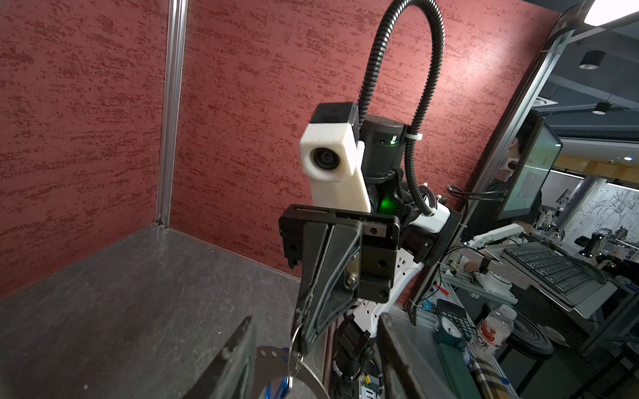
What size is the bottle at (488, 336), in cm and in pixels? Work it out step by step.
Actual size ≈ 18.1 cm
Edge pixels: (474, 355), (511, 308)
Size in pixels = √((511 - 474)² + (355 - 308)²) = 60 px
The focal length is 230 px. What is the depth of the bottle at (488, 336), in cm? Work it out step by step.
Distance = focal length · actual size / size in pixels = 230 · 18.1 / 60 = 69.4 cm
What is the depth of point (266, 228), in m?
0.863
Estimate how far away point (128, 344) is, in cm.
47.8
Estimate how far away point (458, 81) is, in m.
0.639
